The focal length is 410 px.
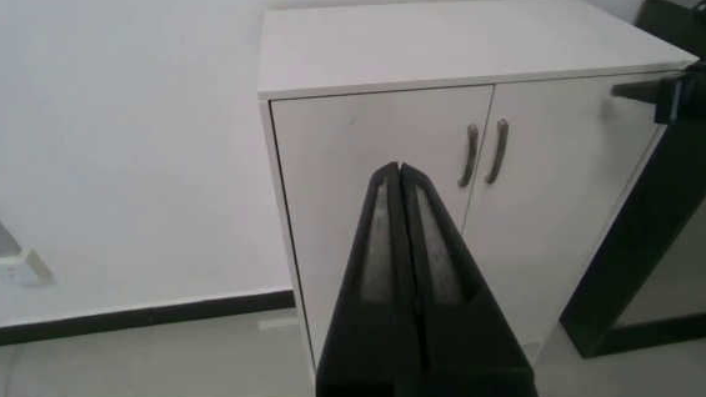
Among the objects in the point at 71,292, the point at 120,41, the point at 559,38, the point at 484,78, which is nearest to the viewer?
the point at 484,78

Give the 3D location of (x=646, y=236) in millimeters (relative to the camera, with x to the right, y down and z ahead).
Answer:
(505, 66, 684)

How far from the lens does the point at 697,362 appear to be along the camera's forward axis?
0.916 m

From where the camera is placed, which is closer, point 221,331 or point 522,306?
point 522,306

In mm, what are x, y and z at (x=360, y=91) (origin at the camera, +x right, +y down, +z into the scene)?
(7, -99, 377)

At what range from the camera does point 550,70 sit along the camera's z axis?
39.9 centimetres

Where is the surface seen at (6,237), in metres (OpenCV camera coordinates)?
(-0.633, 0.072, 0.765)

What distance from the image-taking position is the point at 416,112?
1.327 feet

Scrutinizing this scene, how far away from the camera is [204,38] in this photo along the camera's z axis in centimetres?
58.9

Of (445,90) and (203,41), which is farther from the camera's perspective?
(203,41)

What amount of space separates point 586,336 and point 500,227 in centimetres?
53.0

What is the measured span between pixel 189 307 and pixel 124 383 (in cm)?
19.7

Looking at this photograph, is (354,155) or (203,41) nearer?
(354,155)

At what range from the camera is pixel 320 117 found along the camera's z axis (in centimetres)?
38.8

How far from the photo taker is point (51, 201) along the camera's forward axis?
73.2cm

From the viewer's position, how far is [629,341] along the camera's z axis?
891mm

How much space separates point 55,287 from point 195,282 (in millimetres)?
277

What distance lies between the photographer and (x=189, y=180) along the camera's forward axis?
2.433 feet

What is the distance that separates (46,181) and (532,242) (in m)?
0.793

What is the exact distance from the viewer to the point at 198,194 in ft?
2.511

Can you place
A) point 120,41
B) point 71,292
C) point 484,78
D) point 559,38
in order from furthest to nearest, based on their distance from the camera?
point 71,292, point 120,41, point 559,38, point 484,78

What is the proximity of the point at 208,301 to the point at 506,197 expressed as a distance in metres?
0.736

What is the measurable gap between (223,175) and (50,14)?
327 millimetres
